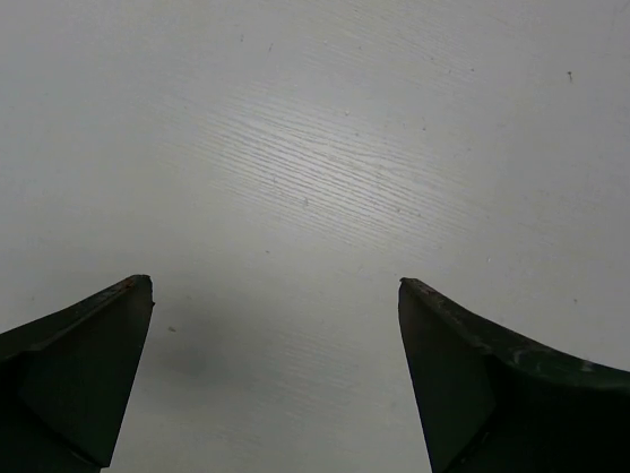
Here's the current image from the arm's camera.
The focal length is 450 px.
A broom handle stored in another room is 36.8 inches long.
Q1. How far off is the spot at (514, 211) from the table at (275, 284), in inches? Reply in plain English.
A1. The direct distance between the table at (275, 284) and the spot at (514, 211) works out to 9in.

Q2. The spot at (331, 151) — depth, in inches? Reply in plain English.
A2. In this image, the depth of the spot at (331, 151) is roughly 15in.

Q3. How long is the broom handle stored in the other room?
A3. 36.8 inches

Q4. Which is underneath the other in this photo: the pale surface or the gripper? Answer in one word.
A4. Surface

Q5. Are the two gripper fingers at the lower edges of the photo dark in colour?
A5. Yes, both gripper fingers are dark.

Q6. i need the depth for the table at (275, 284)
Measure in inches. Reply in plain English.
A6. From where the picture was taken, the table at (275, 284) is about 15in away.

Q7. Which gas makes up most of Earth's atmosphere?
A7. Nitrogen makes up most of Earth's atmosphere.

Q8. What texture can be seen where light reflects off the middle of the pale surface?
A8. It has fine, roughly parallel lines like wood grain.

